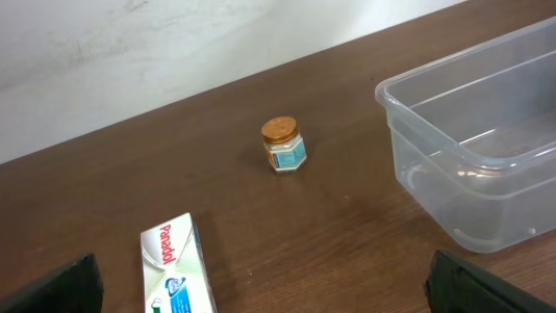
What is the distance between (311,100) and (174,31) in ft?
0.852

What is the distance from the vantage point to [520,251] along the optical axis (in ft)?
0.829

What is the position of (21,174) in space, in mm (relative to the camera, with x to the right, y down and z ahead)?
(-420, 29, 535)

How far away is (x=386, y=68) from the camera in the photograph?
517mm

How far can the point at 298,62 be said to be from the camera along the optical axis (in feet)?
2.010

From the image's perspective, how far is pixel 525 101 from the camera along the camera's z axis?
33.9cm

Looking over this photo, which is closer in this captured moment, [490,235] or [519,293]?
[519,293]

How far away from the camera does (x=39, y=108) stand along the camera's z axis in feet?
1.821

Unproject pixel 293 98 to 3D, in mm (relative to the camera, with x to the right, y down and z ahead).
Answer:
(23, -89, 515)

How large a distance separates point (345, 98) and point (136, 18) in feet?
1.149

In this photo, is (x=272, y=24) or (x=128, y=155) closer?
(x=128, y=155)

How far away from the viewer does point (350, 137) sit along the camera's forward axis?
1.325 ft

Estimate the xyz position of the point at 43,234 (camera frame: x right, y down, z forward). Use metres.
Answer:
(-0.283, 0.094, 0.397)

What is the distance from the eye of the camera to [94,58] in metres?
0.539

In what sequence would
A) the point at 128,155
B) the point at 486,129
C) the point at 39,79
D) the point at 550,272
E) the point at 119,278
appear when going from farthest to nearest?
the point at 39,79, the point at 128,155, the point at 486,129, the point at 119,278, the point at 550,272

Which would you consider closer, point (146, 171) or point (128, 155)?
point (146, 171)

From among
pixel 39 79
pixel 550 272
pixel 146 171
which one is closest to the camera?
pixel 550 272

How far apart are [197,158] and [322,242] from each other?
8.73 inches

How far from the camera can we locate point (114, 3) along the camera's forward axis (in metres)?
0.506

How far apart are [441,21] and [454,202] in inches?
18.84

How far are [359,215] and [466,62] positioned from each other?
16.4 cm

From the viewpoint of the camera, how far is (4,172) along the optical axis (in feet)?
1.815

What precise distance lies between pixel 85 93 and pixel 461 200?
57.7 cm
